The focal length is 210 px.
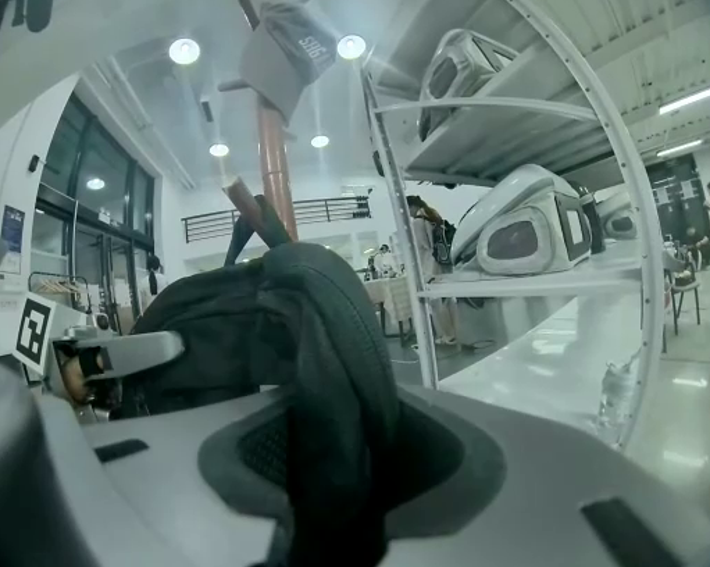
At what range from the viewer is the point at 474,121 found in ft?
1.35

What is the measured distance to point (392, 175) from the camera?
0.65 meters

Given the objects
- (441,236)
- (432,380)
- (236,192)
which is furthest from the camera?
(441,236)

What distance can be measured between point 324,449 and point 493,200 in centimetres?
56.1

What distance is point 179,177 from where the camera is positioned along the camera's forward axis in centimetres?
421.8

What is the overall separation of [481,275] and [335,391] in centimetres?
50.8

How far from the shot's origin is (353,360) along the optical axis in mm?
84

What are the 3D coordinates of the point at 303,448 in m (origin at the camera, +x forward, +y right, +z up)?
(0.085, -0.025, -0.081)

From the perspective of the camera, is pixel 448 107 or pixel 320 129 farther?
pixel 320 129

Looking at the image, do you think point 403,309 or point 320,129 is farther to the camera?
point 320,129

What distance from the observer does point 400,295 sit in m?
1.94

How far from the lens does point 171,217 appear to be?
414.7 cm

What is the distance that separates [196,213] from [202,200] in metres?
0.38

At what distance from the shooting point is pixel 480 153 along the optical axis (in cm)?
60.2

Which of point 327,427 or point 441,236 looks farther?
point 441,236

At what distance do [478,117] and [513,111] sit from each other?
0.306ft

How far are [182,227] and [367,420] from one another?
21.649ft

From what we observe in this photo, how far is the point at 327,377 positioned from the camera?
0.08m

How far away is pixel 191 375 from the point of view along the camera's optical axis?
0.13 metres

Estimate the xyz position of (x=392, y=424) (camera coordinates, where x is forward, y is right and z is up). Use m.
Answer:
(0.083, 0.017, -0.063)

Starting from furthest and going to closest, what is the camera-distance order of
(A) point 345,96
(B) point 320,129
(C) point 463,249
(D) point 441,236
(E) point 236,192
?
(B) point 320,129
(A) point 345,96
(D) point 441,236
(C) point 463,249
(E) point 236,192

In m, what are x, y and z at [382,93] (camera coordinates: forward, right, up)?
(0.681, 0.118, 0.781)

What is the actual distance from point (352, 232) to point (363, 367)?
5.82 meters
